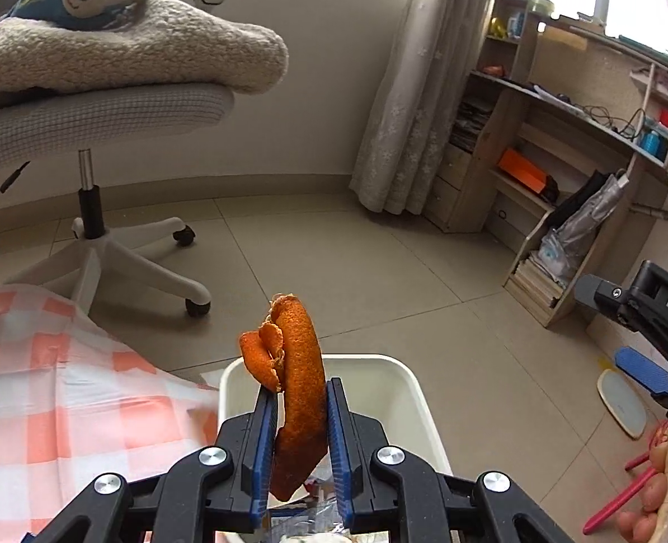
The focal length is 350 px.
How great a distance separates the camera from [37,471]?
0.181 m

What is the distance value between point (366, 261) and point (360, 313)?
0.864 feet

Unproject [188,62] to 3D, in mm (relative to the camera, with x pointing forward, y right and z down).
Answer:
(378, -188, -291)

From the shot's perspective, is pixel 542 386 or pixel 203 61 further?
pixel 542 386

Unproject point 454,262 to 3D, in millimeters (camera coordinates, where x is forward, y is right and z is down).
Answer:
(1258, 456, -41)

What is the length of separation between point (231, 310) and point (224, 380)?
477mm

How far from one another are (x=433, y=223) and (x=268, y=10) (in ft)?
3.593

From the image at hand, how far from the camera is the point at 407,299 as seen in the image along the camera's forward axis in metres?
0.993

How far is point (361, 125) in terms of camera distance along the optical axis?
1.384 meters

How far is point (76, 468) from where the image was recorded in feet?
0.658

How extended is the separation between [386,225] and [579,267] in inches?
29.85

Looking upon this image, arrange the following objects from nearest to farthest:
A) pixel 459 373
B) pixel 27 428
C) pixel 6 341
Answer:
pixel 27 428 < pixel 6 341 < pixel 459 373

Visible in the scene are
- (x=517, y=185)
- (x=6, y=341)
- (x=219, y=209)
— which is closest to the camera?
(x=6, y=341)

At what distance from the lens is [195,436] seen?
27.8 cm

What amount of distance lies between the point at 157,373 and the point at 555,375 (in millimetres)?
1045

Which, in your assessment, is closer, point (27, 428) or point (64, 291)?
point (27, 428)

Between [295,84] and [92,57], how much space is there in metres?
0.975

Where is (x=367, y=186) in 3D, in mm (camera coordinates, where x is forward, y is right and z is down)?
(1300, 133, -329)

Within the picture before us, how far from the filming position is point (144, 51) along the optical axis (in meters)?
0.323

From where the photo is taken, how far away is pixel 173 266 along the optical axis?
864 millimetres

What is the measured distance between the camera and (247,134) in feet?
3.875

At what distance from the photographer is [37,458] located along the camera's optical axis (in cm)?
19.0

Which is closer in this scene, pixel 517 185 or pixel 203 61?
pixel 203 61
